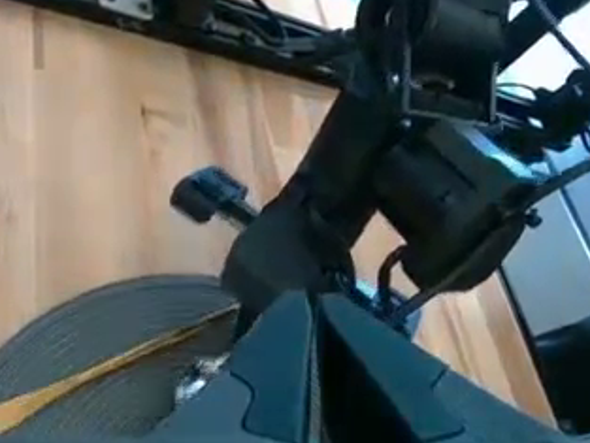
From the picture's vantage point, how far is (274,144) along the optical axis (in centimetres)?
59.0

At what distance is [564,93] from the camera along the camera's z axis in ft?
2.899

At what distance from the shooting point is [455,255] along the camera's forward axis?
0.295 meters

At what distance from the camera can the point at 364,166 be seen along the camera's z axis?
0.344 meters

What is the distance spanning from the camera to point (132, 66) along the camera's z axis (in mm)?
537

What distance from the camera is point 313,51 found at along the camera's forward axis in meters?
0.646

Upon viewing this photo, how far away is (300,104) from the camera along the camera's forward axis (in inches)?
25.37

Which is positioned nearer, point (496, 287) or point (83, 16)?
point (83, 16)

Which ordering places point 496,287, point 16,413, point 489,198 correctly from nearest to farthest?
point 489,198, point 16,413, point 496,287

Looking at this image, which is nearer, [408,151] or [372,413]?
[372,413]

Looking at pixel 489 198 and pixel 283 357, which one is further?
pixel 489 198

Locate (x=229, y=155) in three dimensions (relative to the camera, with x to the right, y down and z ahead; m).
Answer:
(-0.060, -0.060, 0.548)

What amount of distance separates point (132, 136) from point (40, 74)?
0.087 metres

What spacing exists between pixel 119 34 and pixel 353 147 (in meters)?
0.307

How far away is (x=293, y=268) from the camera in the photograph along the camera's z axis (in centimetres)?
34.0

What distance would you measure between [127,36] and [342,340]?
52.6cm

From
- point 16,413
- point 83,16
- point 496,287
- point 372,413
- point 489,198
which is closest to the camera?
point 372,413

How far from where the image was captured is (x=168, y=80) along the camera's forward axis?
0.553 m

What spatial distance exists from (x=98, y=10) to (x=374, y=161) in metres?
0.324

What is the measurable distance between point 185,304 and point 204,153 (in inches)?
5.89

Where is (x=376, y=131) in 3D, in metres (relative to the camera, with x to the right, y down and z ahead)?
(0.044, -0.049, 0.335)

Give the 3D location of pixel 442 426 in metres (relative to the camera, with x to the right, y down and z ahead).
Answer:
(0.015, 0.021, 0.063)

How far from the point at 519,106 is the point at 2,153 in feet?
2.370
